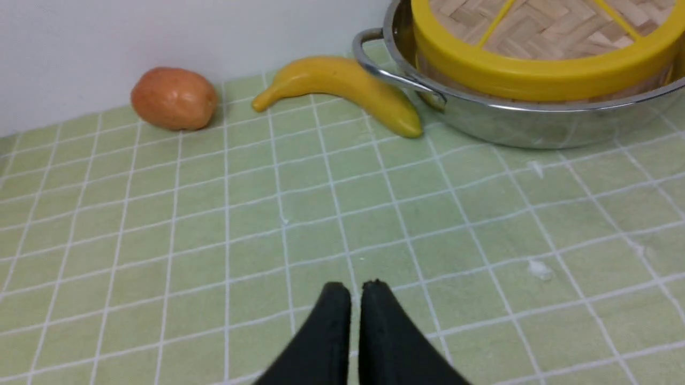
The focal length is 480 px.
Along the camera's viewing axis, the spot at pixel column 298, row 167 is 39.2 centimetres out.
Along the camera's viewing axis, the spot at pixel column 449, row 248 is 32.0 centimetres out.
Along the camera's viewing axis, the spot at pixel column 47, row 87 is 44.5 centimetres out.
